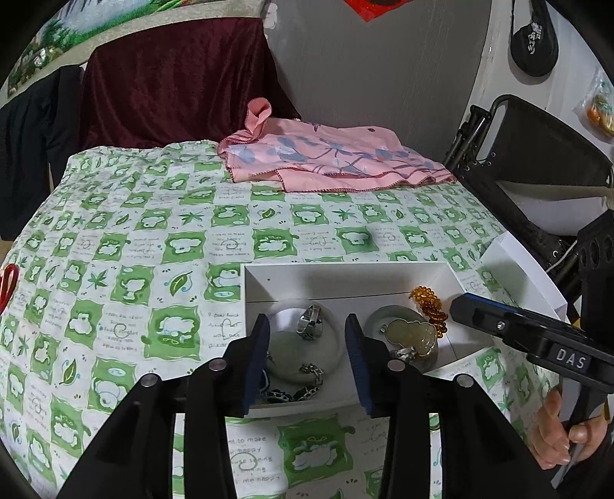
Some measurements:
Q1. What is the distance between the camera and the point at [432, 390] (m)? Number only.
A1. 0.063

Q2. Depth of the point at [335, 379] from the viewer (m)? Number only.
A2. 0.153

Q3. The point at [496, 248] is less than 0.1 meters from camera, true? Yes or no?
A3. no

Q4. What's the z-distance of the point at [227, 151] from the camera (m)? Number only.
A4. 0.352

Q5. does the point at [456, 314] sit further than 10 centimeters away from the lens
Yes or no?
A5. yes

